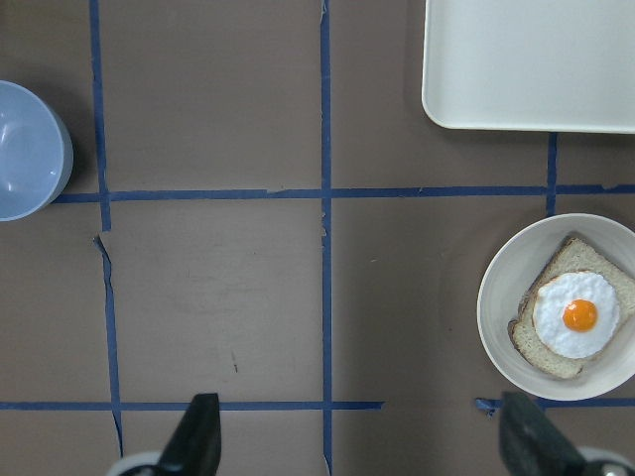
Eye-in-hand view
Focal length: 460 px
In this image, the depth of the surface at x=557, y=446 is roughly 11 cm.
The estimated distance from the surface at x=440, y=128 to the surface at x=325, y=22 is 16 cm.
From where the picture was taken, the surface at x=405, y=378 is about 51 cm away.
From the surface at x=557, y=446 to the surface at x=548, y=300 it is 40 cm.
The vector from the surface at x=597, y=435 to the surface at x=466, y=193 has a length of 32 cm.
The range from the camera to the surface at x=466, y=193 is 49 cm.
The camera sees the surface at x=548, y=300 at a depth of 48 cm.
